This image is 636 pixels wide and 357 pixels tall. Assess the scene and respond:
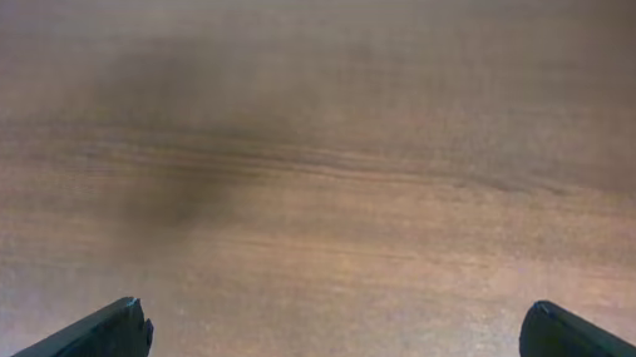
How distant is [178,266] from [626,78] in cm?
49.2

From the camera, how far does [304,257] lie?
360 mm

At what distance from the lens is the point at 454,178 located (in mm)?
382

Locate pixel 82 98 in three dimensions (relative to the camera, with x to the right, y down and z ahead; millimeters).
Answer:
(-257, -88, 451)

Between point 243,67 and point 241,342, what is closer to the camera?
point 241,342

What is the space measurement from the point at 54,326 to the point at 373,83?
0.371m

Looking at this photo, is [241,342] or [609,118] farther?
[609,118]

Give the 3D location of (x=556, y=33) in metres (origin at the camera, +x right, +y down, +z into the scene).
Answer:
(0.273, -0.166, 0.449)

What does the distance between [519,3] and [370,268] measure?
1.211 feet

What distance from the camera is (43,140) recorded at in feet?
1.413

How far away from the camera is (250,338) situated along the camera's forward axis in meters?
0.335

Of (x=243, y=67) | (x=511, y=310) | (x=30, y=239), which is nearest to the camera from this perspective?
(x=511, y=310)

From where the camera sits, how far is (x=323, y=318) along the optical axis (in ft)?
1.108

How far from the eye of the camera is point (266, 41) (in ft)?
1.540

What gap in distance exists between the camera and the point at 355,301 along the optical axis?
0.341m

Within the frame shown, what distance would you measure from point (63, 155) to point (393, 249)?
1.122 feet

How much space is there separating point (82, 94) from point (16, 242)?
16.7cm

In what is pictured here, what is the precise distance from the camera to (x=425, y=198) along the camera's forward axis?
37.5 cm

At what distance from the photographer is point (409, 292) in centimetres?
34.1

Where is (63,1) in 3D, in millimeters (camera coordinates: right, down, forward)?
(-321, -223, 518)

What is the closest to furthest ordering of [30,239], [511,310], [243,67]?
[511,310]
[30,239]
[243,67]

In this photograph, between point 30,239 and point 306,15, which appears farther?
point 306,15

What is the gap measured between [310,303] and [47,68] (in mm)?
404
